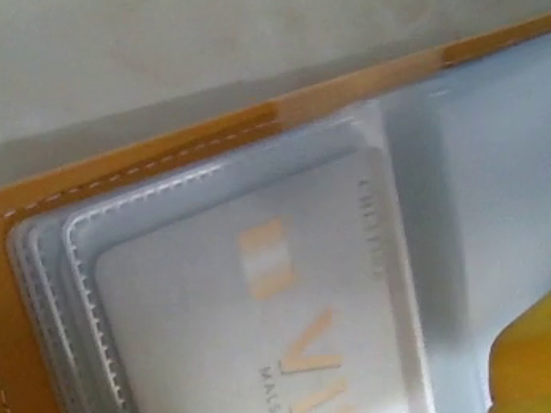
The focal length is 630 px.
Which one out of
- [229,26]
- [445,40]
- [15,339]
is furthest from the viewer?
[445,40]

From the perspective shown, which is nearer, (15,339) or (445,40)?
(15,339)

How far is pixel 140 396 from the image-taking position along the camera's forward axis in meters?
0.086

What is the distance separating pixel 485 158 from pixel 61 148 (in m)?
0.086

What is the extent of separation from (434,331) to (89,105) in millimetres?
80

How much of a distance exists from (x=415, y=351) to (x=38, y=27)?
0.088 meters

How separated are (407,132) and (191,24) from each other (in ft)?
0.149

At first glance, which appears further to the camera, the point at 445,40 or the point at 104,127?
the point at 445,40

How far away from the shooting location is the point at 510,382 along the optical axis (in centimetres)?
11.0

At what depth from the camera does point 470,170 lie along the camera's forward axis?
0.132m

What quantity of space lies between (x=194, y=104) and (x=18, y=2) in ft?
0.101

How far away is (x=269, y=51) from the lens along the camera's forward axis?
0.365ft

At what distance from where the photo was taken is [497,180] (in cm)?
13.7

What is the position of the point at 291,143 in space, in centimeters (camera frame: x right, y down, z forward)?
(0.2, -1.0, 10.3)

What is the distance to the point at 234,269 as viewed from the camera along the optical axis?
0.096m

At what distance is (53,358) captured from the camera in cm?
8.2

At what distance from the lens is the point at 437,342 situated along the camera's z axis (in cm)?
12.8

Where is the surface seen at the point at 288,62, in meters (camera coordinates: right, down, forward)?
(0.002, -0.025, 0.114)

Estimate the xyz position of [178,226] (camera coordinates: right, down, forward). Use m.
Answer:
(-0.014, 0.003, 0.090)

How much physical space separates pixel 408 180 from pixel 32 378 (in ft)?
0.252

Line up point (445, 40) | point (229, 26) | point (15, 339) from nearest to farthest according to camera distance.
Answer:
point (15, 339)
point (229, 26)
point (445, 40)

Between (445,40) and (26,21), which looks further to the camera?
(445,40)

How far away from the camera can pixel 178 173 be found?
0.091 metres
